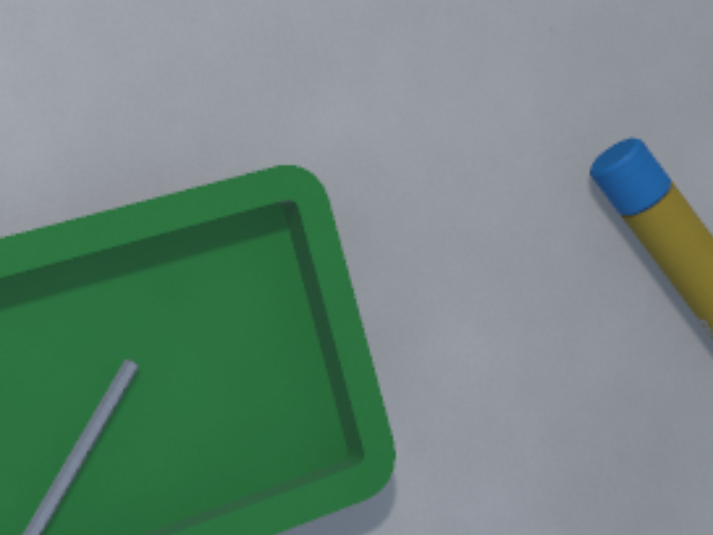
Which of these is closer to the viewer: the point at <218, 368> or the point at <551, 51>? Reply in plain English. Between the point at <218, 368> and the point at <551, 51>, the lens is nearest to the point at <218, 368>.
Tell me the distance between the camera and the tray located at <30, 363>. In millimeters, please. Reply in plain English. In this image, the depth of the tray located at <30, 363> is roughly 236 mm.
Tell me the distance from the viewpoint to the point at <66, 378>. In millimeters, please. Reply in plain English. The distance between the camera and the point at <66, 378> comes out to 240 mm.
How far into the scene is the point at <446, 475>, counting from the camera? In millimeters, please. Reply in plain English. The distance between the camera and the point at <446, 475> comes out to 280 mm.
How far is the point at <176, 158> from where the picture was taken? In millimeters, please. Reply in plain English. The point at <176, 158> sits 254 mm from the camera.
Guess how far the point at <315, 287> is from the lens. In millimeters, please. Reply in plain English. The photo places the point at <315, 287> at a depth of 258 mm.
